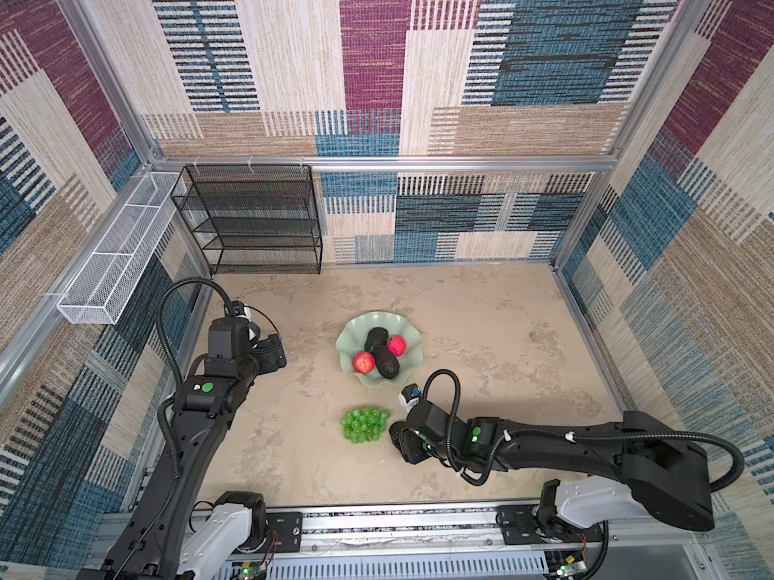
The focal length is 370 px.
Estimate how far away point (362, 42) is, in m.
0.762
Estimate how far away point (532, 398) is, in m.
0.933
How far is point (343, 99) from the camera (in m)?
0.854
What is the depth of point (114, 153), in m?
0.836
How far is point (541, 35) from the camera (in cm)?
76.2
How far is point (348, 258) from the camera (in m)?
1.253
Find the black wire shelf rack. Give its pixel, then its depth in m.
(262, 218), 1.123 m
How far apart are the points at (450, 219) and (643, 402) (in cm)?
70.1
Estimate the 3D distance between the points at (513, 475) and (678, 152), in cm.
77.9
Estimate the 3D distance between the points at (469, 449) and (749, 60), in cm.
82.0
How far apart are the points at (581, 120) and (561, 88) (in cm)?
10.8
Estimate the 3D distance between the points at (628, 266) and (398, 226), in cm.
63.1
